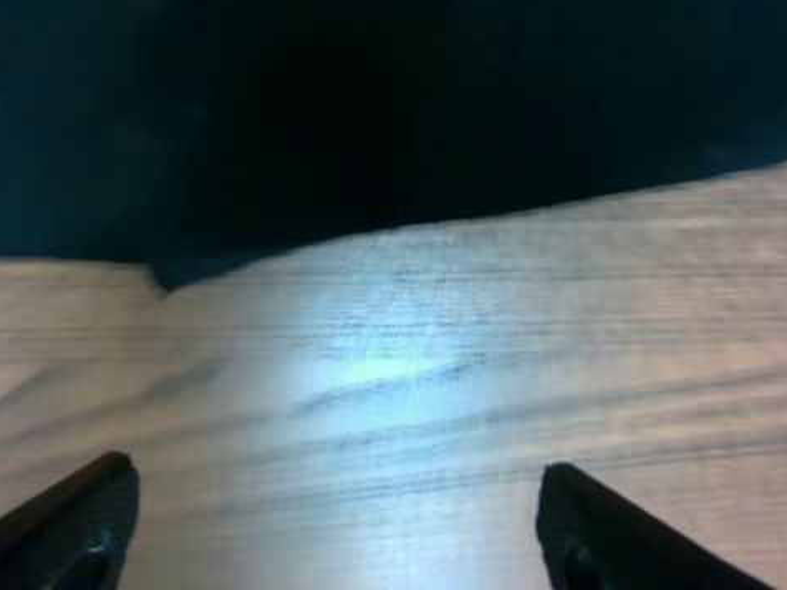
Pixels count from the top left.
For alignment with the black fabric near 186,133, what lateral step should the arm take (millimeters)?
33 mm to the left.

Still short of the black fabric near 186,133 after the jaws advance 30 mm straight ahead? Write 1 for yes and 0 for no.
1

